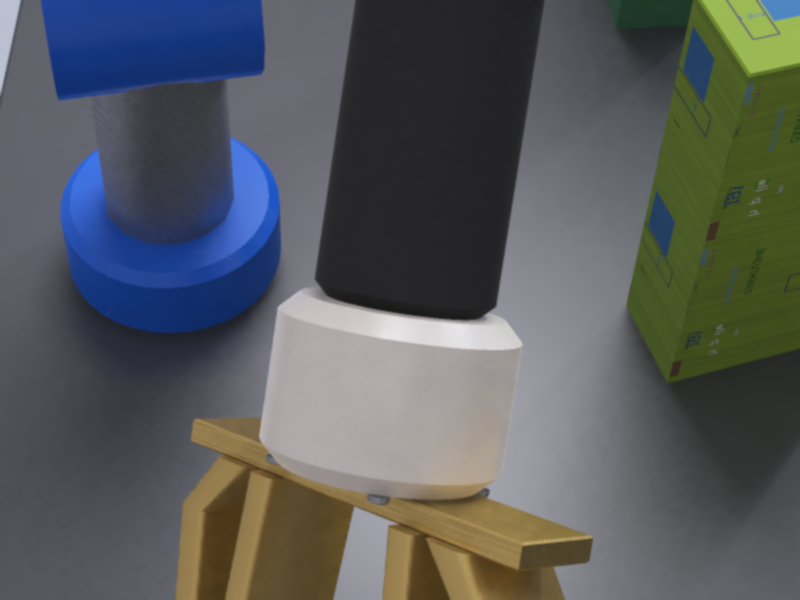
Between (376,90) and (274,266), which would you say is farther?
(274,266)

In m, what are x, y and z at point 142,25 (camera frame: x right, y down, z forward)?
(-0.082, -0.087, 0.538)

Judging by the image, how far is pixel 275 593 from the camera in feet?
1.306

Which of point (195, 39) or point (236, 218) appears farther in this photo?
point (236, 218)

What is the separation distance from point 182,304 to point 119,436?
54mm

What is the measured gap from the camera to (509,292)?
66.6cm

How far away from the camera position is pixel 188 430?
2.036ft

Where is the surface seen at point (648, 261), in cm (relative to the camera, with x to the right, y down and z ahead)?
(9.3, -1.4, 63.0)

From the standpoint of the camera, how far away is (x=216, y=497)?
0.403m

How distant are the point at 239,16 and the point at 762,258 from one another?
20.2 centimetres

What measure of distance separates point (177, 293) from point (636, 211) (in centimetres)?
19.6

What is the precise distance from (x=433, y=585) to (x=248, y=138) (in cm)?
38.4

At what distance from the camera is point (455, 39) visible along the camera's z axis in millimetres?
352

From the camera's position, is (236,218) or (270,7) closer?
(236,218)

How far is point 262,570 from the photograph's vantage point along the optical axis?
393mm

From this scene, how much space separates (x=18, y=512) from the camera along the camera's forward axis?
59.6 centimetres

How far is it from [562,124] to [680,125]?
0.156 metres

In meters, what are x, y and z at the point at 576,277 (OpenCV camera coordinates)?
(0.070, -0.009, 0.672)

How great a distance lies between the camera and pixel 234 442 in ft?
1.318

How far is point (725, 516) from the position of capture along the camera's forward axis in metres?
0.605

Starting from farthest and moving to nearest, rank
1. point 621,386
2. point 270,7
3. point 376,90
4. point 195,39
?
point 270,7, point 621,386, point 195,39, point 376,90

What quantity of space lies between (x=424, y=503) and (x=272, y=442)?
3.6 cm

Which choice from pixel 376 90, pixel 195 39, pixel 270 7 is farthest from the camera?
pixel 270 7
